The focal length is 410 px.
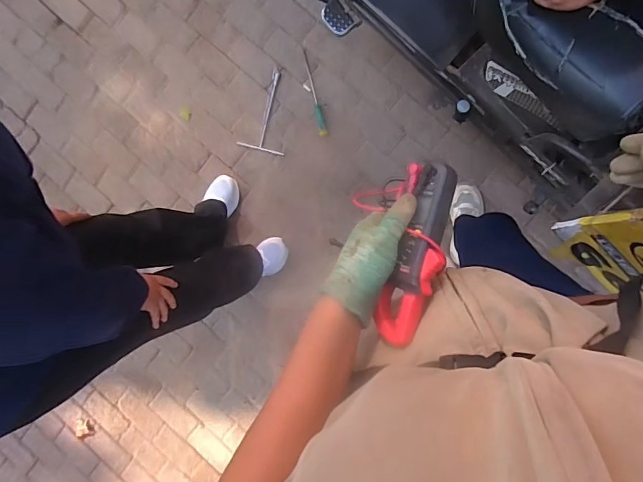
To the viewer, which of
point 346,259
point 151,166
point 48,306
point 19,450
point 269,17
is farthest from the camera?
point 19,450

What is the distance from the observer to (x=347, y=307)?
38.4 centimetres

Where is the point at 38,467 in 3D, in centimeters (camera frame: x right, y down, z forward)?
(-110.2, 88.9, 189.1)

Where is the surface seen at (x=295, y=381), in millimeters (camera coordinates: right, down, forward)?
(-20, 124, 386)

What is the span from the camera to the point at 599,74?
1.980 feet

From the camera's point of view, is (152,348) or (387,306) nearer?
(387,306)

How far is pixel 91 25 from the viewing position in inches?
63.10

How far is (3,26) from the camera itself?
5.290 feet

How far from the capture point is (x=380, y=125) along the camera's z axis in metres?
1.416

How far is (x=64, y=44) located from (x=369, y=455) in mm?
1913

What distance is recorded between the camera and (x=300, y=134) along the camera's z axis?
1.491 m

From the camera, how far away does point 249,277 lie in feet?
4.568

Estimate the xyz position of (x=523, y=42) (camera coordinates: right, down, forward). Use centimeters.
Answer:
(35.5, -35.0, 65.6)

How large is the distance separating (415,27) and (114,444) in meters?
1.870

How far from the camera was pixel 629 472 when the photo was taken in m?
0.168

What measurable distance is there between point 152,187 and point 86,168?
0.276m

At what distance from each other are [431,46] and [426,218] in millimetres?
669

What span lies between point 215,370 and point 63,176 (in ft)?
3.131

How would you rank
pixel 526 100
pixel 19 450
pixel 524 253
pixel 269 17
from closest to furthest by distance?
pixel 526 100, pixel 524 253, pixel 269 17, pixel 19 450

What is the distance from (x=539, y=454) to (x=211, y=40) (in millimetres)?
1618

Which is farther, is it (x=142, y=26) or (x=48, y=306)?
(x=142, y=26)

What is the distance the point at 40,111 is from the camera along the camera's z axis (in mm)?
1677

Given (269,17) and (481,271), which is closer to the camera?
(481,271)
